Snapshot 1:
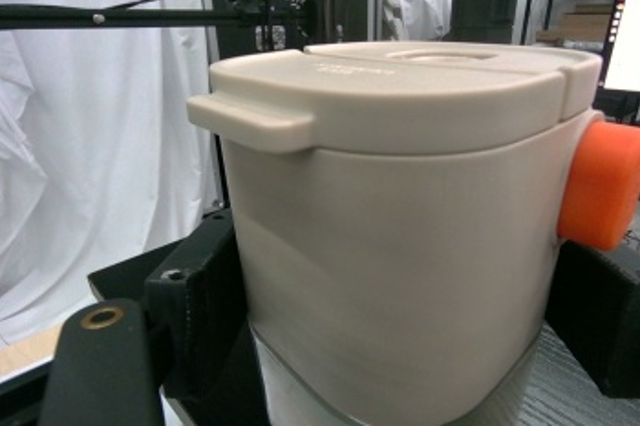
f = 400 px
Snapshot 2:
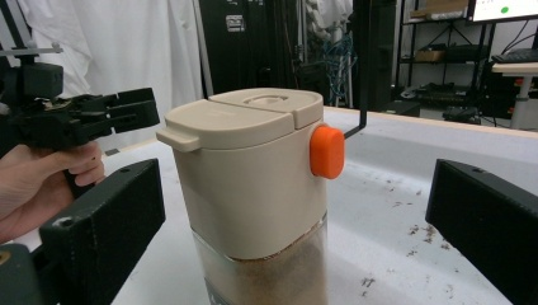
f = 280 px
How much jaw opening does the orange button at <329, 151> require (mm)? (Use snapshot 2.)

13mm

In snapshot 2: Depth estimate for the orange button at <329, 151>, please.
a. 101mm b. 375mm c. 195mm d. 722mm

a. 101mm

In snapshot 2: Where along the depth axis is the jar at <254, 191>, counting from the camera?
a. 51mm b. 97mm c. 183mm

b. 97mm

